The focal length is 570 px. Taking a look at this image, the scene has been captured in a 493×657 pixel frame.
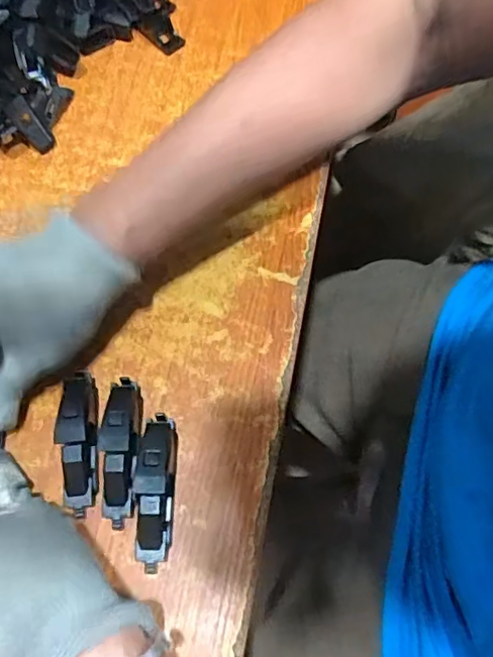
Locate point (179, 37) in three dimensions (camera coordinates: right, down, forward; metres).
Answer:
(-0.053, -0.230, 0.453)

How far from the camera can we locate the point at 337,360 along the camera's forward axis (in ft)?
1.662

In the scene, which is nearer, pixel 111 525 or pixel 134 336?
pixel 111 525

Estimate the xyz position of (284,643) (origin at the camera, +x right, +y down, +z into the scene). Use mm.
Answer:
(24, 202, 367)

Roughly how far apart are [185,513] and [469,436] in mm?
186

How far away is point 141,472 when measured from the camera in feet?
0.982

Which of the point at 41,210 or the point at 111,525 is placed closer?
the point at 111,525

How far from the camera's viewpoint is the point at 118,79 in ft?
1.452

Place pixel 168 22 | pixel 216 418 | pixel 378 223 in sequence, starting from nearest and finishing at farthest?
pixel 216 418, pixel 168 22, pixel 378 223

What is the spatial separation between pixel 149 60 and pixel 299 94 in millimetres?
198

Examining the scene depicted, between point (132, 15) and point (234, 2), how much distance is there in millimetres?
85

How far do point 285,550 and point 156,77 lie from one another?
14.40 inches

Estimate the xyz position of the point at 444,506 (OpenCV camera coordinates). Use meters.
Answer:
(0.126, 0.114, 0.370)

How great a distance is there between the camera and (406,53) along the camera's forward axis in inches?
11.80

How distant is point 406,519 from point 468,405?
0.294ft

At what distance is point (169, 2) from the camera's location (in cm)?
46.4

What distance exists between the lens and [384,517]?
1.343 ft

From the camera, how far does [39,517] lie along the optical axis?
0.274 metres

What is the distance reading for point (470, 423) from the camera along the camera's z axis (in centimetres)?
37.2

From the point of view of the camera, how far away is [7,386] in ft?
1.016

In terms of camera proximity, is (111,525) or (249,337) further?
(249,337)

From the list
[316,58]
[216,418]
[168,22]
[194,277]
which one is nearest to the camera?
[316,58]

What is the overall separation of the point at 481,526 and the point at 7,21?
0.460m
